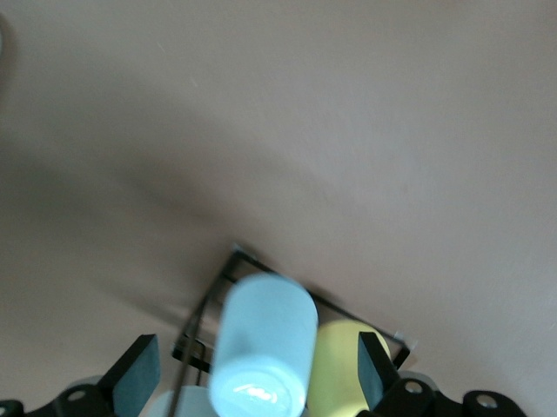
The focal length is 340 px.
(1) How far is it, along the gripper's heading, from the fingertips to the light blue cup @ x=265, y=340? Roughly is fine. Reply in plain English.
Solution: It's 2in.
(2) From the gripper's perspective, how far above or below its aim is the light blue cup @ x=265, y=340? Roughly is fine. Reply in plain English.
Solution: 1in down in the tool frame.
